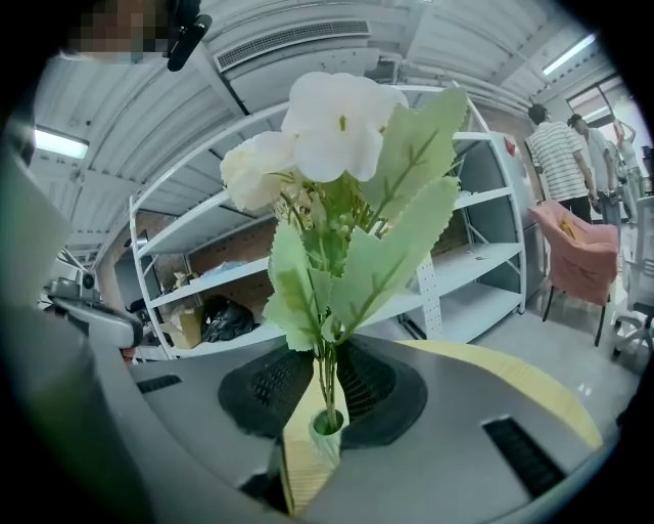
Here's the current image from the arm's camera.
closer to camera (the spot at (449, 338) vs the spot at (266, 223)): The spot at (449, 338)
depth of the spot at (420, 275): 0.71 m
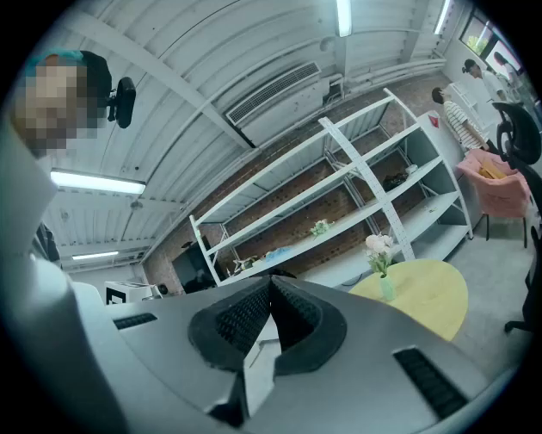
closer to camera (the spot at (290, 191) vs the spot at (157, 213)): The spot at (290, 191)
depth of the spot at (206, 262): 1.80 m
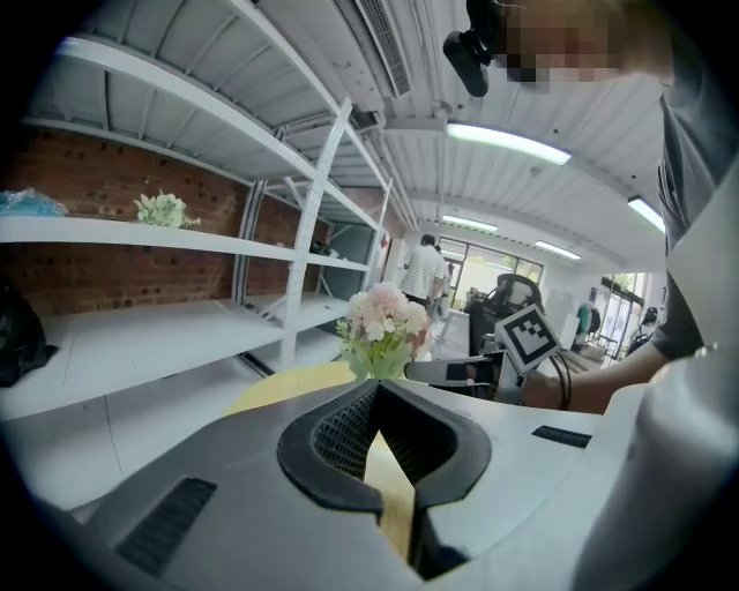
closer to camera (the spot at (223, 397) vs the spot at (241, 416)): The spot at (241, 416)
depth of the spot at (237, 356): 1.10 m
